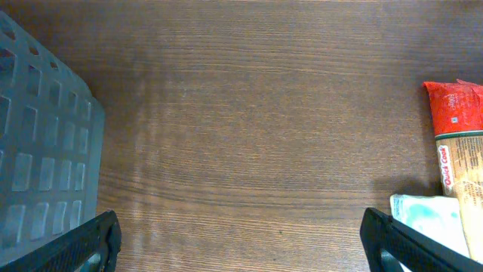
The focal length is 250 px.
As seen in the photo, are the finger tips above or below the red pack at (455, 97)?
The finger tips appear below the red pack at (455, 97) in the photo.
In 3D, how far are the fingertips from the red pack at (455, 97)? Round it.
I'd put it at 29 cm.
